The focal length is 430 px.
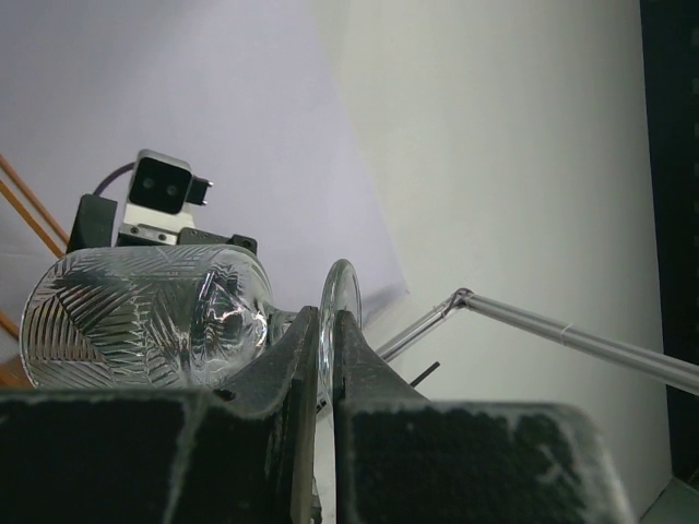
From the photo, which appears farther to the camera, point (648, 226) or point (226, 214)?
point (648, 226)

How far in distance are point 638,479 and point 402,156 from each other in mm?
1767

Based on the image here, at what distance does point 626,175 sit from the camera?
4.676 ft

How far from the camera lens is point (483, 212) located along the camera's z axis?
1157mm

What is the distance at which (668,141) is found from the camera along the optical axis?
140.3 centimetres

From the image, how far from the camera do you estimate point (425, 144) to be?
1038 mm

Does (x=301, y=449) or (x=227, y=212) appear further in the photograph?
(x=227, y=212)

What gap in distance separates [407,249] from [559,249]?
575 mm

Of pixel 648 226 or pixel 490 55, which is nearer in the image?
pixel 490 55

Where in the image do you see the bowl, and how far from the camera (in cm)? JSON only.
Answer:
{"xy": [142, 317], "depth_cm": 14.8}

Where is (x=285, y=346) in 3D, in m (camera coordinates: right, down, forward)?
(-0.015, 0.020, 0.104)

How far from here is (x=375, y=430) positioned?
32 mm

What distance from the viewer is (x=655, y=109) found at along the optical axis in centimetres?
140.2

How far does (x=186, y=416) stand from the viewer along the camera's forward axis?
0.03 m

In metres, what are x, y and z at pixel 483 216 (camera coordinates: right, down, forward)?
(0.366, -0.131, 1.158)

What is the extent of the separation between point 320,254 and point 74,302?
802mm

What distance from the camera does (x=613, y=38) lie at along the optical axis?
51.12 inches

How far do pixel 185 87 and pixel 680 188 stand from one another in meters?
1.56
